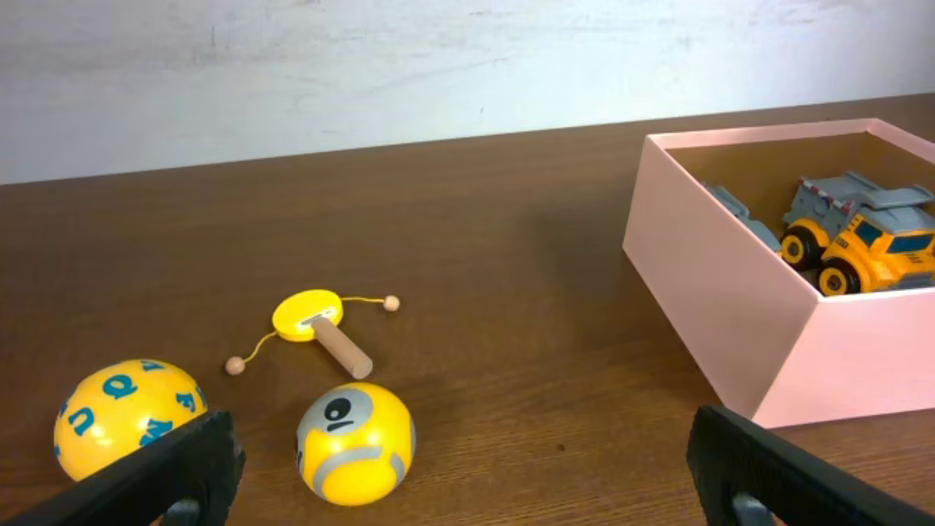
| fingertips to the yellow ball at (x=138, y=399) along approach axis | 10.1 centimeters |
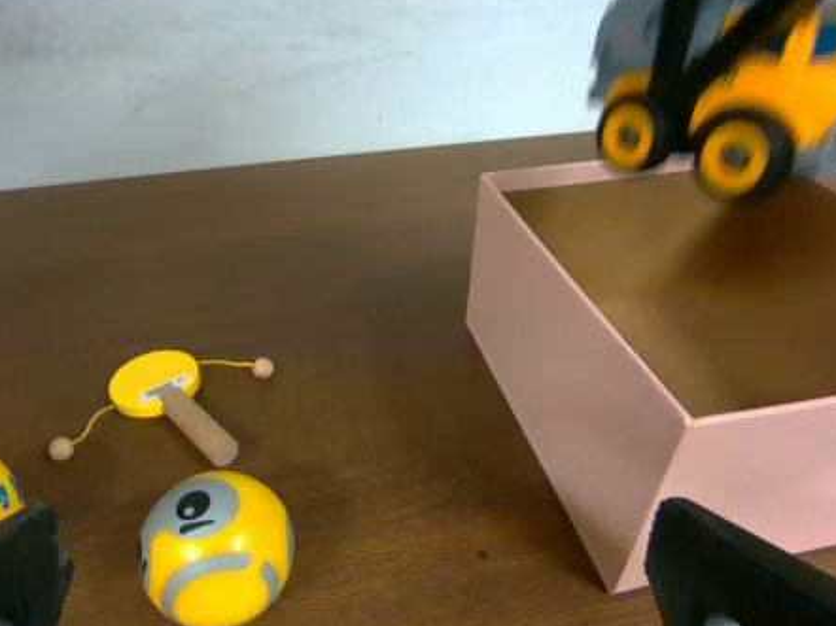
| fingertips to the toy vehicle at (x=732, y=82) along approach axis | 16.1 centimeters |
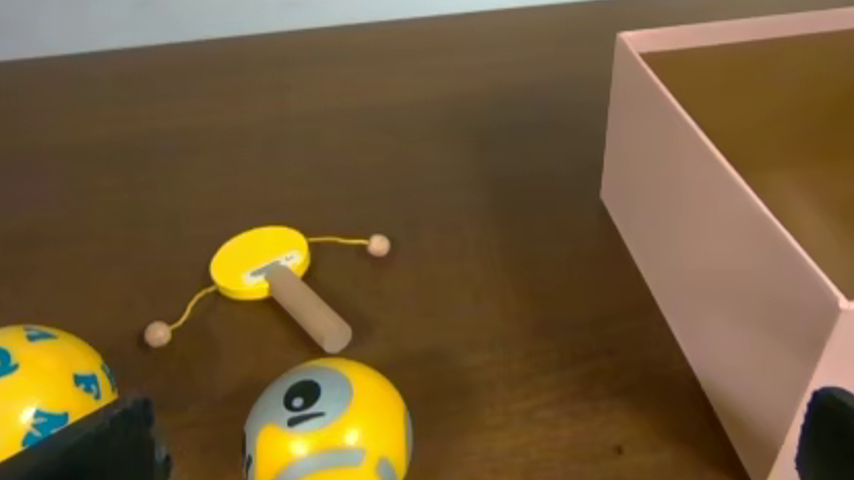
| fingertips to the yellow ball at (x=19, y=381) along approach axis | 10.1 centimeters |
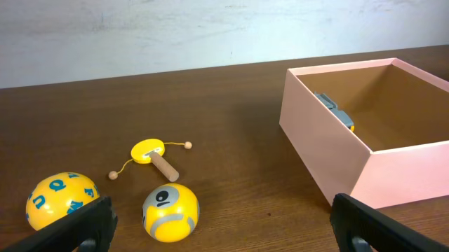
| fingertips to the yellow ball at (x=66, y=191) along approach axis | 10.1 centimeters |
